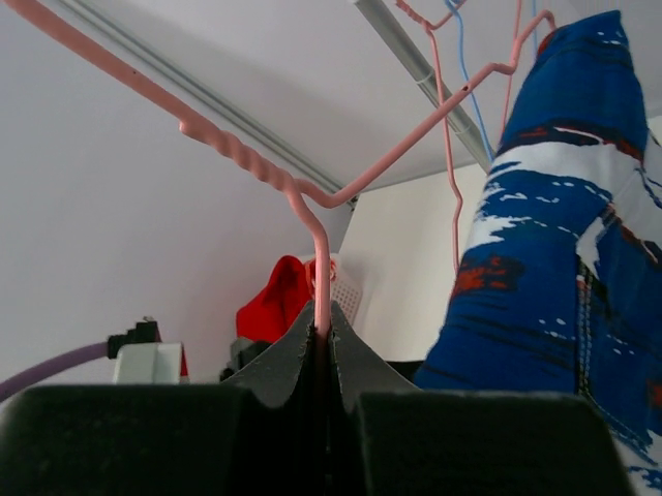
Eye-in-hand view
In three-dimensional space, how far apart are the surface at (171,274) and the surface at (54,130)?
34.3cm

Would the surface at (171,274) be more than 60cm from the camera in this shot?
yep

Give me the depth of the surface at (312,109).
84.7cm

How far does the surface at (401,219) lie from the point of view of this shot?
88.8cm

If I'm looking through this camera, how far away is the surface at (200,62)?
83.1cm

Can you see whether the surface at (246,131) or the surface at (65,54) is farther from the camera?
the surface at (246,131)

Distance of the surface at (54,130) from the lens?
74.5cm

